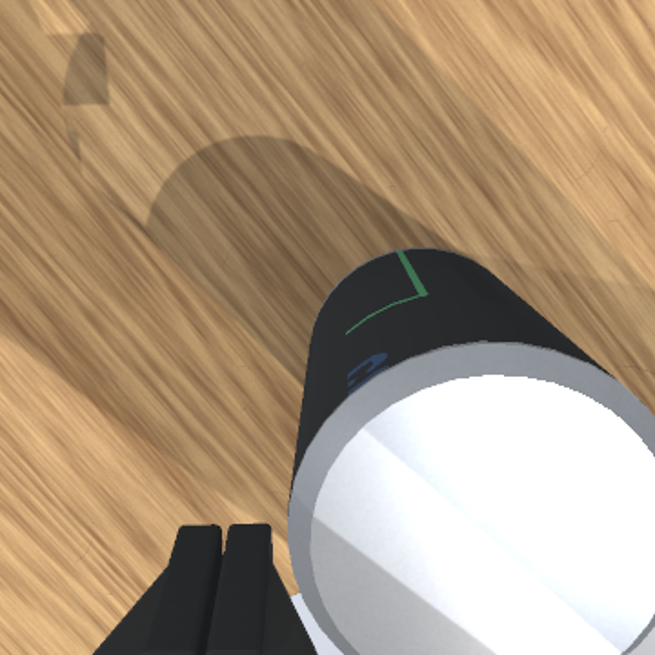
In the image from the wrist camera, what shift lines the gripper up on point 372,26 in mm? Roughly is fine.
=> right by 28 and up by 76
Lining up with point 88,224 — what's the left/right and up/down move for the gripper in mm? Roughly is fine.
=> left by 58 and up by 19
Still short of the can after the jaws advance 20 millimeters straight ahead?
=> yes
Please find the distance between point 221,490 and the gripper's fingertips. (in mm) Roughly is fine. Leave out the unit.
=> 173
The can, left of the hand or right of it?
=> right
